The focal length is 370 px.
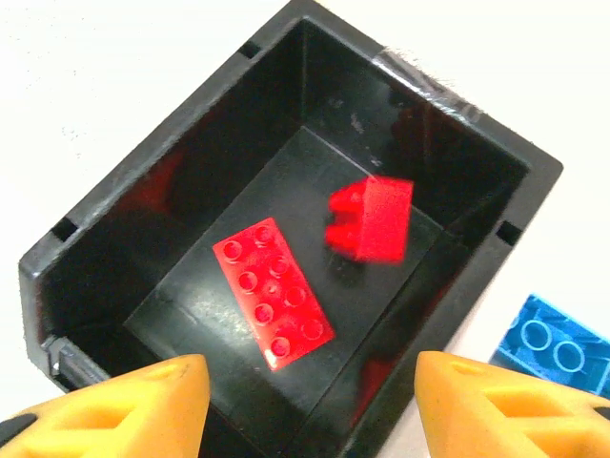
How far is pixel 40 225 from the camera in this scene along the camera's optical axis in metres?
0.20

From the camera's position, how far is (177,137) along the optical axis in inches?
5.01

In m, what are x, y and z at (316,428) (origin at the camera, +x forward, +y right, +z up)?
(0.171, 0.004, -0.092)

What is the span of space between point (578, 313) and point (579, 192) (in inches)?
2.73

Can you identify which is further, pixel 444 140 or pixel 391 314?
pixel 391 314

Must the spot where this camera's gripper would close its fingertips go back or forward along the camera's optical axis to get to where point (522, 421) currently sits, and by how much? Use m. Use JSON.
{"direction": "back", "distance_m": 0.034}

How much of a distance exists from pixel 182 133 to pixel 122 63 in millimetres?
141

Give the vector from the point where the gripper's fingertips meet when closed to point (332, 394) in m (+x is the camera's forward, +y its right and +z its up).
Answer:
(0.082, 0.010, -0.043)

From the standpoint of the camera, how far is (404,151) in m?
0.17

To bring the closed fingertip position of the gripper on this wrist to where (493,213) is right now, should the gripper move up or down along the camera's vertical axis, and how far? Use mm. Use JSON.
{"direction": "up", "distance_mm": 41}

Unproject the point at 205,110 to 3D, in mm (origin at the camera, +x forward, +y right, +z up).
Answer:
(130, -36, 41)

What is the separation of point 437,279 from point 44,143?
0.746 ft

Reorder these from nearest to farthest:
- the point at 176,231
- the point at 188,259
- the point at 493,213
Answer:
the point at 493,213
the point at 176,231
the point at 188,259

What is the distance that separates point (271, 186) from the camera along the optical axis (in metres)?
0.20

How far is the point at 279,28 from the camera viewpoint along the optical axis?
0.458ft

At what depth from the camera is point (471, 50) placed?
23.6 cm

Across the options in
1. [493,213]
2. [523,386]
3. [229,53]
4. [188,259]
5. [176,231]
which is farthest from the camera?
[229,53]

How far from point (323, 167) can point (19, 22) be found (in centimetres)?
21.6

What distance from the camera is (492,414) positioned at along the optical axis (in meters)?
0.06

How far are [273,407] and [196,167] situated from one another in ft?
0.38

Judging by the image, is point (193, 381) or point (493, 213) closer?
point (193, 381)

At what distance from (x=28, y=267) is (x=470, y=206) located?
16.8cm

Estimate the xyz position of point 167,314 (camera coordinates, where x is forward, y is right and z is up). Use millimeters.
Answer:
(186, -70, -43)

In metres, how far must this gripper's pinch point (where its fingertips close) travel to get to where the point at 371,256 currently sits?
0.07

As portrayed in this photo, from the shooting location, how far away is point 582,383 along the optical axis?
0.531 ft

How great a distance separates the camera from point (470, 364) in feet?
0.27

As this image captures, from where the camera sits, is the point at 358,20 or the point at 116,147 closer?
the point at 116,147
